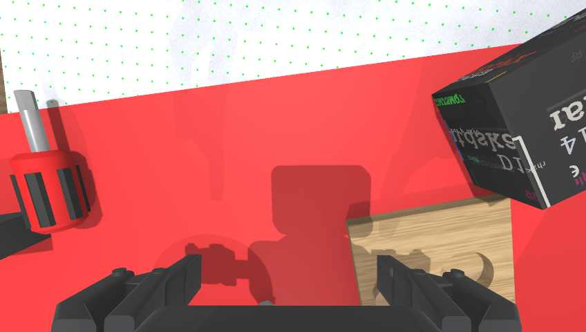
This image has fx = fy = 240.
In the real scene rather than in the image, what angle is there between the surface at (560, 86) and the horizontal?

Roughly 0°.

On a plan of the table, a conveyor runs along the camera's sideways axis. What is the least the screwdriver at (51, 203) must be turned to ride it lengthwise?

Roughly 84°.

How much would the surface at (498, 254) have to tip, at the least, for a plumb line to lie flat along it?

Roughly 90°.

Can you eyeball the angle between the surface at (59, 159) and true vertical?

Roughly 11°.

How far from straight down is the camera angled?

Roughly 11°.

